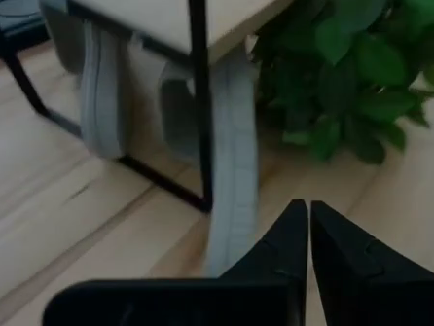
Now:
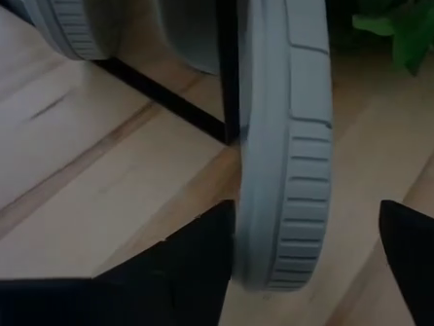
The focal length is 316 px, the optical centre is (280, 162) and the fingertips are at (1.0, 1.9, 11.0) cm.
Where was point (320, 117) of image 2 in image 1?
[250, 204]
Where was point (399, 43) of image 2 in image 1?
[314, 146]
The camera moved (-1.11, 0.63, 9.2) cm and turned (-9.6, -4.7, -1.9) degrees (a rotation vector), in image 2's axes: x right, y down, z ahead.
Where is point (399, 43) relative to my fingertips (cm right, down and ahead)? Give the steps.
Same point in image 1: (314, 146)
Lens distortion: small
Corrected for the turn = (314, 146) rotated by (9.6, 4.7, 1.9) degrees = (343, 93)
Shift in x = 343 - 399 = -56 px
Pixels from centre = 343 - 280 = 63 px
Depth = (focal length * move right - pixels from centre * move ahead) / shift = (316 * (-1.11) - 63 * 9.2) / (-56) = (-350.76 - 579.6) / (-56) = -930.36 / (-56) = 16.6 cm
Right of the camera = (x - centre x) * depth / focal length = (399 - 280) * 16.6 / 316 = 6.3 cm
Down from the camera = (y - centre y) * depth / focal length = (43 - 162) * 16.6 / 316 = -6.3 cm
From the fingertips = (right, down, depth) - fingertips = (6.3, -6.3, 16.6) - (1.0, 1.9, 11.0) = (5.3, -8.2, 5.6) cm
Would closing now pinch that exact spot? no
